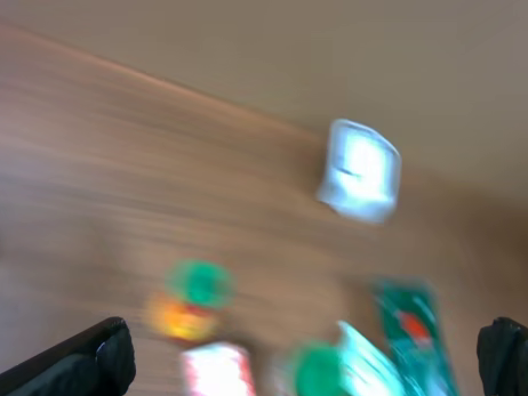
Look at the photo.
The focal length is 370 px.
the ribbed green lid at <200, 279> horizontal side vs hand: left
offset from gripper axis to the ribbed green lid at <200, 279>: left: 14.6 centimetres and down: 22.5 centimetres
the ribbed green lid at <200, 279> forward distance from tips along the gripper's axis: 32.1 centimetres
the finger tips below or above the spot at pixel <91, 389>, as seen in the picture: above
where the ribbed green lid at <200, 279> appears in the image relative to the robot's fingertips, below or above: above
